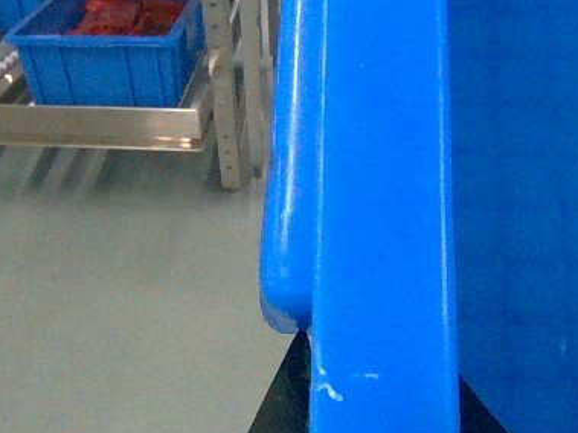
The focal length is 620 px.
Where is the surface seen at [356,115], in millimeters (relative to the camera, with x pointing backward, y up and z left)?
(-70, 12, -8)

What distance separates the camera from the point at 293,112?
73 mm

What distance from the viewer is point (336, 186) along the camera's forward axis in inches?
2.68

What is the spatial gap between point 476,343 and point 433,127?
0.165 meters

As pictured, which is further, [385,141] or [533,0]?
[533,0]

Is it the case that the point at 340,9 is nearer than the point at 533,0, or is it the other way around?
the point at 340,9

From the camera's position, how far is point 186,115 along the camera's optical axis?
126.7 cm

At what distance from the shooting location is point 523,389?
21.3 centimetres

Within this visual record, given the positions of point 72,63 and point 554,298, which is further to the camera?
point 72,63

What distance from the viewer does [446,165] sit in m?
0.069

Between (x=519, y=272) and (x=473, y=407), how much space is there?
0.158 m

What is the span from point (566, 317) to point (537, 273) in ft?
0.060

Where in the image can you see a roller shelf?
(8,122)

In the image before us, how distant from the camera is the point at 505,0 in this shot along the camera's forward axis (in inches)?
9.74

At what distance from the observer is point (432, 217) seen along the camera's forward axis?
0.066 m

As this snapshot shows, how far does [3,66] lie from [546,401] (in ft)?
5.053

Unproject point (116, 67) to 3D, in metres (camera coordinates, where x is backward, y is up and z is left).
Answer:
(-1.240, 0.302, 0.348)

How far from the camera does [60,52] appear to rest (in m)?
1.230
